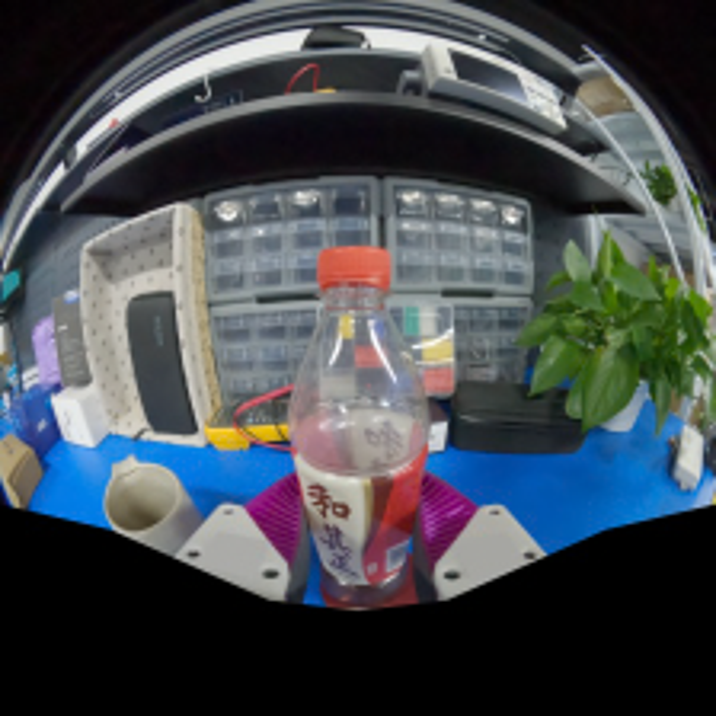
Distance of the point at 375,394 from the lens?
[A] 3.6 inches [B] 1.7 inches
A
Depth to the point at 548,516, please.
[A] 33.1 inches [B] 16.4 inches [C] 8.1 inches
C
What is the distance between the camera and the point at 183,155?
[A] 15.6 inches [B] 10.0 inches
B
Measure how far the point at 228,321 and the point at 401,420 are from each other.
[A] 15.3 inches [B] 7.1 inches [C] 3.3 inches
A
Give the depth of the point at 532,186 relative to the camera.
[A] 36.9 inches [B] 16.8 inches [C] 7.7 inches
B
